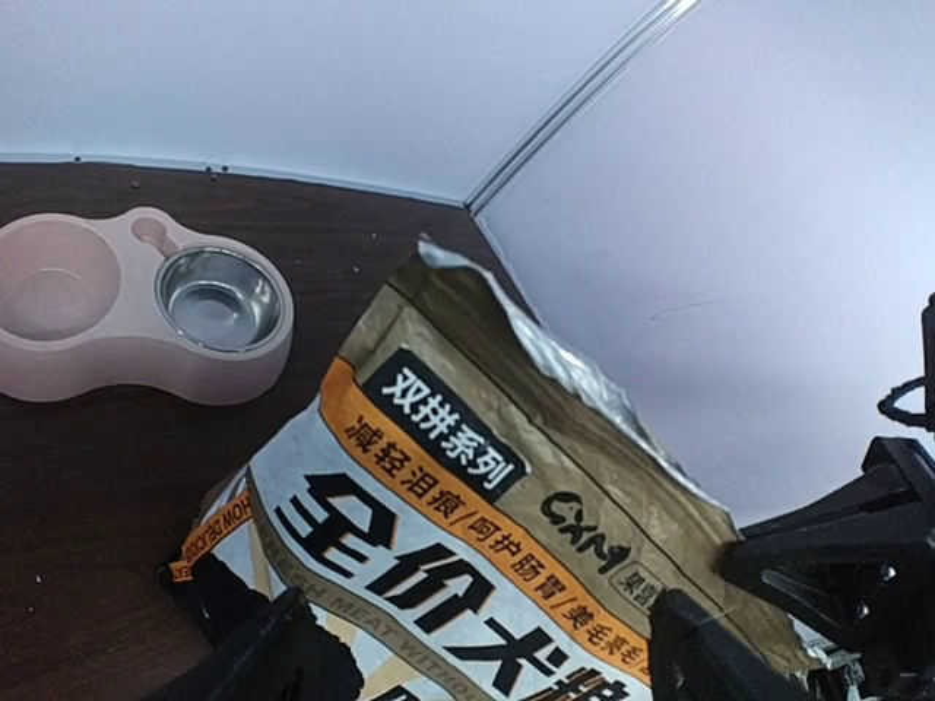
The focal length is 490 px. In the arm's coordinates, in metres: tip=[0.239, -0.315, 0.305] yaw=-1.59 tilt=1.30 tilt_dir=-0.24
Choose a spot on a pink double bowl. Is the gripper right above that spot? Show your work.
Pink double bowl: at (135, 298)
Where the gripper would land: (216, 681)
Error right in the image: about -0.163 m
Error up in the image: about 0.230 m
Image right, in the arm's axes = (cos(yaw), sin(yaw)) = (cos(-1.59), sin(-1.59)) = (-0.019, -1.000)
Image up, in the arm's axes = (-sin(yaw), cos(yaw)) = (1.000, -0.019)
Move = error right * image right + error up * image up = -0.163 * (-0.019, -1.000) + 0.230 * (1.000, -0.019) = (0.233, 0.159) m
Target = tip + move = (0.239, -0.315) + (0.233, 0.159) = (0.472, -0.156) m
Length of the move = sqrt(0.233^2 + 0.159^2) = 0.282 m
Lined up (within 0.02 m)? 0.282 >= 0.02, so no
